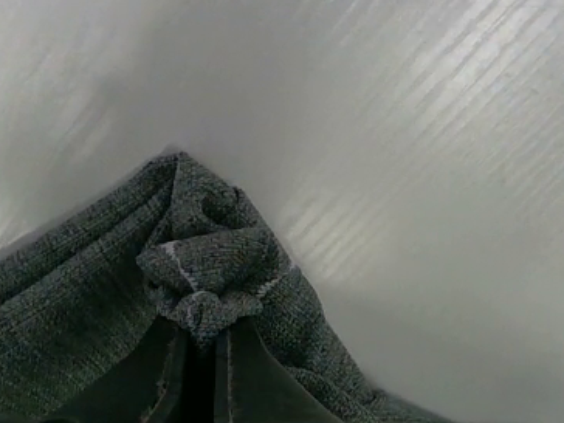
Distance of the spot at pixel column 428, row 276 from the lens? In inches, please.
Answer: 6.4 inches
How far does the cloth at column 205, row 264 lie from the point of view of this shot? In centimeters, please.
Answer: 13.3 centimeters
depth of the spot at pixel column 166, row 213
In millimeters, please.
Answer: 146 millimeters
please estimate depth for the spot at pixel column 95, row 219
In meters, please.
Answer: 0.146 meters
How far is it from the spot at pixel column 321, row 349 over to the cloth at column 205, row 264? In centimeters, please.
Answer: 4.5 centimeters
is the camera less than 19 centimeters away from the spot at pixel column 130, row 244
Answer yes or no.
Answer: Yes
